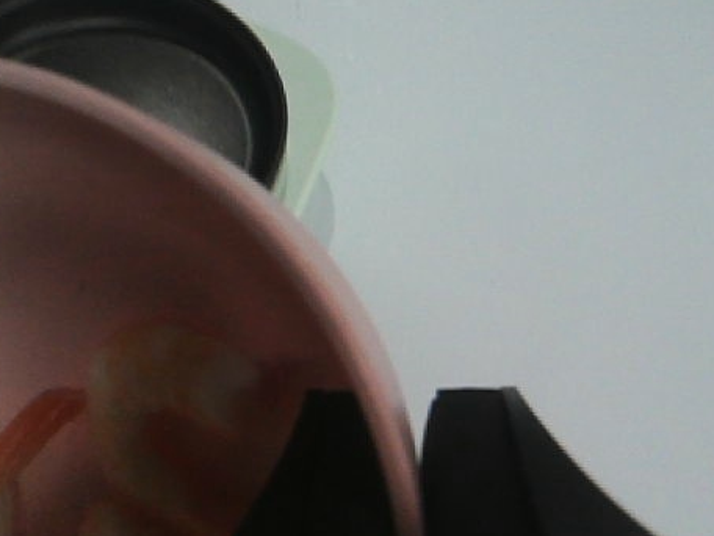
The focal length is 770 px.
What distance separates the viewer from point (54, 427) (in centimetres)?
16.4

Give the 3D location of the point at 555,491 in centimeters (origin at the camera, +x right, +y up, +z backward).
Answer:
(2.2, -2.4, -8.5)

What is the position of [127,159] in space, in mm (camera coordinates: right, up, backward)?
(-40, 19, -136)

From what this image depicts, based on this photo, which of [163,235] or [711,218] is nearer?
[163,235]

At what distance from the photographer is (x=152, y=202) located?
142mm

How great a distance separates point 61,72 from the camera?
1.307 feet

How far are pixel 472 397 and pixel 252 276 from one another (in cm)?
5.1

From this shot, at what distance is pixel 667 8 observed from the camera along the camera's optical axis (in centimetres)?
57.1

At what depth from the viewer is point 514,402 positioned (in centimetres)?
10.7

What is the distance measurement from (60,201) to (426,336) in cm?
30.4

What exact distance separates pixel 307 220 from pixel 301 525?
369mm

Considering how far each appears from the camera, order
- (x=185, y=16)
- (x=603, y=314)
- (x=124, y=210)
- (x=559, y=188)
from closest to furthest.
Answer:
(x=124, y=210) → (x=185, y=16) → (x=603, y=314) → (x=559, y=188)

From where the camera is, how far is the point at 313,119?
16.12 inches

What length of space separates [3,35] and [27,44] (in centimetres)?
1.2

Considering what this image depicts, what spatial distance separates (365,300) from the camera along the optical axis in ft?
1.422

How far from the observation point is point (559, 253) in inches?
18.35

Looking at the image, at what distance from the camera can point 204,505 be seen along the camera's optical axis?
156 millimetres

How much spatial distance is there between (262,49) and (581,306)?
0.234 meters

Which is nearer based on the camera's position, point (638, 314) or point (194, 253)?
point (194, 253)

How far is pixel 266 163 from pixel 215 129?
4.2 centimetres

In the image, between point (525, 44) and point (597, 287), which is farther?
point (525, 44)

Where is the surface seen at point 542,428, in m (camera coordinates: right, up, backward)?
(0.024, -0.021, -0.100)

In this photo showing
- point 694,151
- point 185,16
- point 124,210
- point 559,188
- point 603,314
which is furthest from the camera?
point 694,151
